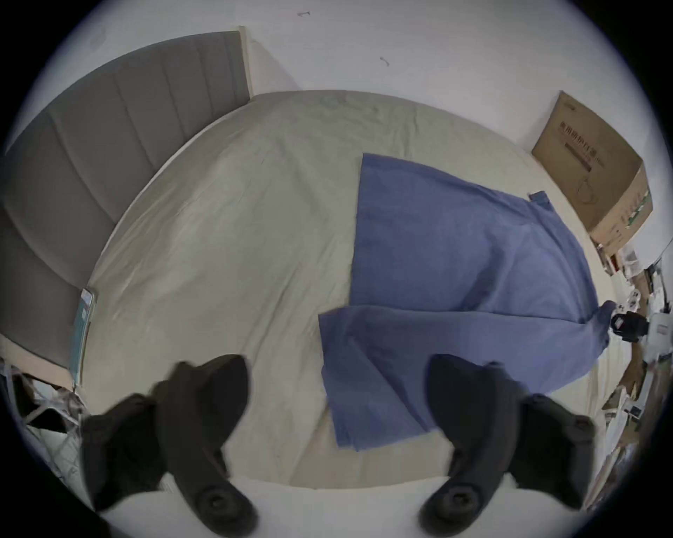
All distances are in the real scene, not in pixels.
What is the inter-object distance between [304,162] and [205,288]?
0.806ft

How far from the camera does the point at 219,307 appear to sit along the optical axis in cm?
17.9

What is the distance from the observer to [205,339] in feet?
0.53

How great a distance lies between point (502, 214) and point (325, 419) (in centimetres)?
39.4

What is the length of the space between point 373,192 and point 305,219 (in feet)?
0.34

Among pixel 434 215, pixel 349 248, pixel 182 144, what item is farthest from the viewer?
pixel 182 144

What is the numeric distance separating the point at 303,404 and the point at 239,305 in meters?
0.11

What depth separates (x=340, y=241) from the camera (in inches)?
8.71

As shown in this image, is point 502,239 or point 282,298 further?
point 502,239

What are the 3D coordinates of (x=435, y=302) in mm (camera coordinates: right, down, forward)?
(103, 34, 191)

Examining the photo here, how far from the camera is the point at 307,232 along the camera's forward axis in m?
0.23

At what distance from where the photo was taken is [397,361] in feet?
0.51

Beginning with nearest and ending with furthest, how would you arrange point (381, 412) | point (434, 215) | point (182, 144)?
point (381, 412) → point (434, 215) → point (182, 144)

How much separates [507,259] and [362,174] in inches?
9.81

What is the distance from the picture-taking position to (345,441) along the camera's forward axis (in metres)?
0.12

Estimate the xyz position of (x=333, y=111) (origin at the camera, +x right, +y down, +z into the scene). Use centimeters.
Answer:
(-0.9, -45.4, 45.2)

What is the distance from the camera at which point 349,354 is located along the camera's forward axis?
0.535 feet

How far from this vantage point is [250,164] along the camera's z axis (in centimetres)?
29.9

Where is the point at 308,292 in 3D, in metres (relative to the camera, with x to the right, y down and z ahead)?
(-0.028, 0.022, 0.191)

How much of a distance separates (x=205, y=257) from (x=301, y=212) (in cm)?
13.2

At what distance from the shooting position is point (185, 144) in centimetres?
37.3

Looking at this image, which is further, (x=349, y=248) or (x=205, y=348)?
(x=349, y=248)

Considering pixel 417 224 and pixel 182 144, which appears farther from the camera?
pixel 182 144
